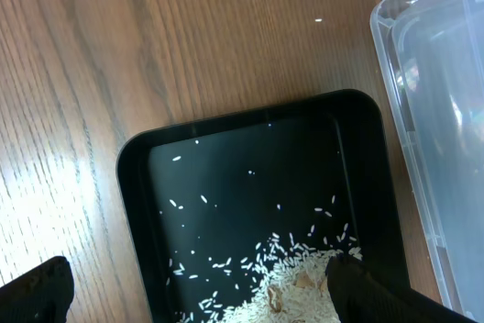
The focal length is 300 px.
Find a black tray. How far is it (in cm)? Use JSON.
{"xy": [309, 142], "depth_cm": 24.5}
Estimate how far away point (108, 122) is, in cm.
23.4
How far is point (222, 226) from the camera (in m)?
0.242
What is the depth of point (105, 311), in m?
0.244
